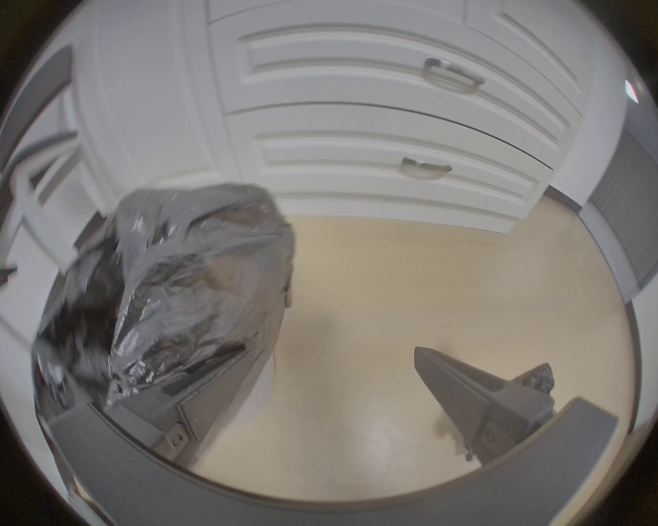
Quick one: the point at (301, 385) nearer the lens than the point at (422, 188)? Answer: yes
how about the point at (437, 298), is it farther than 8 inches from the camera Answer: yes
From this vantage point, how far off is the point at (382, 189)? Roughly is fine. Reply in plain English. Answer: Maybe 15 inches.
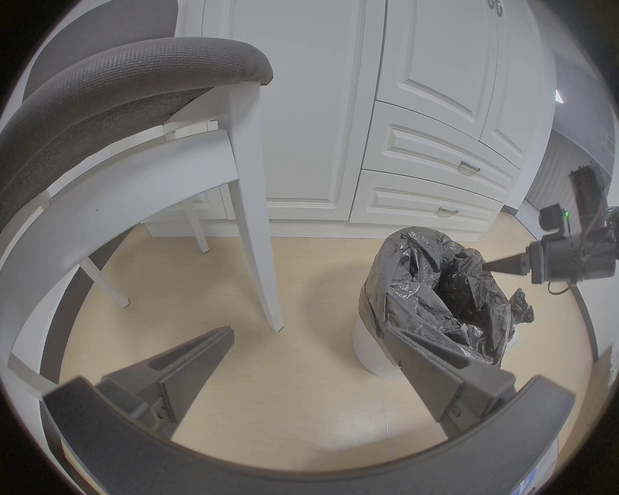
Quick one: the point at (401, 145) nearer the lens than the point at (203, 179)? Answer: no
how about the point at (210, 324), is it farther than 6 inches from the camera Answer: yes
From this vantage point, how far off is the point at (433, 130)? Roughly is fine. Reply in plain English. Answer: Maybe 13 inches.
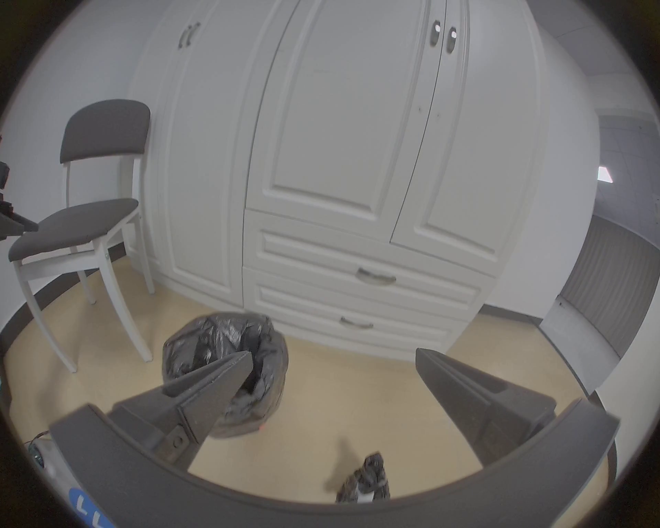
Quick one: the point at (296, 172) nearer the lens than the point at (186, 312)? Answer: yes
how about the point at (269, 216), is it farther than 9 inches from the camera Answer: yes
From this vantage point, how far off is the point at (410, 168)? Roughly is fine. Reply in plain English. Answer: Maybe 14 inches.
